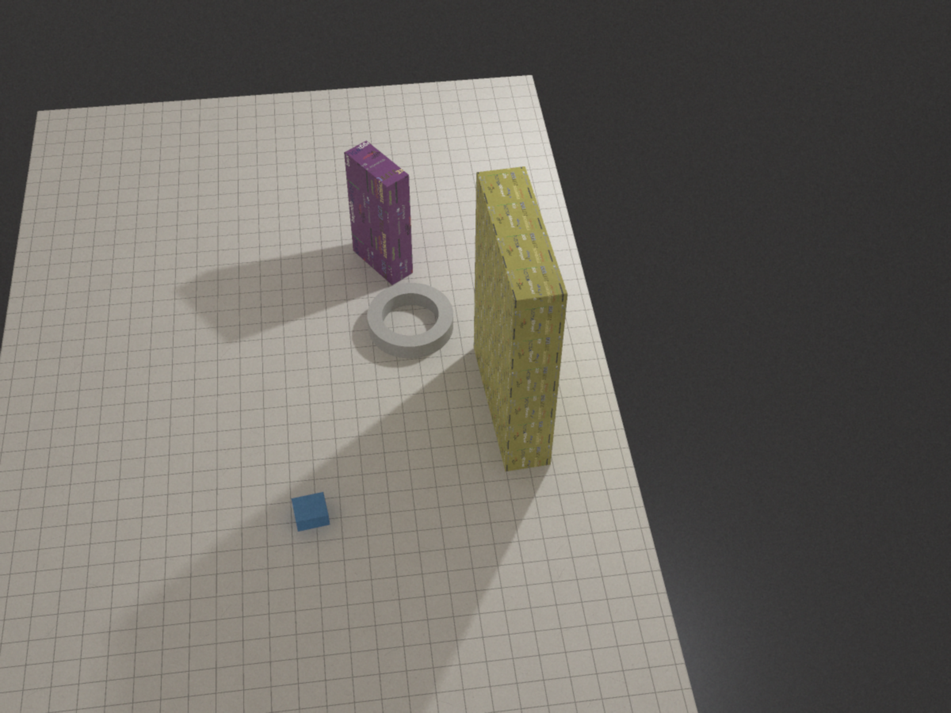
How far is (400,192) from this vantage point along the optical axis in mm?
1590

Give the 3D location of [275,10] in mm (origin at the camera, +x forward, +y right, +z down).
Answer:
(3197, -521, -901)

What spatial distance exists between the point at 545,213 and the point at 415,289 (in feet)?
0.842

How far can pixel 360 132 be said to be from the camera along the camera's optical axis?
6.274ft

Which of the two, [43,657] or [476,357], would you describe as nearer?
[43,657]

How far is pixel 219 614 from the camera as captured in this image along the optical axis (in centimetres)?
137.6

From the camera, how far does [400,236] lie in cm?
164.7

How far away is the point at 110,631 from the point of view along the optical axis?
1361mm

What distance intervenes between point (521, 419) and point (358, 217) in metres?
0.418

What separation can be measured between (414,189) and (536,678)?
31.29 inches

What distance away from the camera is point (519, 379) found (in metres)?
1.368

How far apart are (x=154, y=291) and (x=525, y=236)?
61.7cm

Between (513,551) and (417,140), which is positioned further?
(417,140)

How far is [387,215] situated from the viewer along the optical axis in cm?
160.2

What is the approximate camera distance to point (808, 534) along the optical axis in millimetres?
2191

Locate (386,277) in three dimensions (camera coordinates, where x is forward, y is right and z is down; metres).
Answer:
(1.704, -0.124, -0.110)

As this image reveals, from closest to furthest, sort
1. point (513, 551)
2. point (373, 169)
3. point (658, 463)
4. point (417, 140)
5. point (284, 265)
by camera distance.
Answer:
point (513, 551) → point (373, 169) → point (284, 265) → point (417, 140) → point (658, 463)
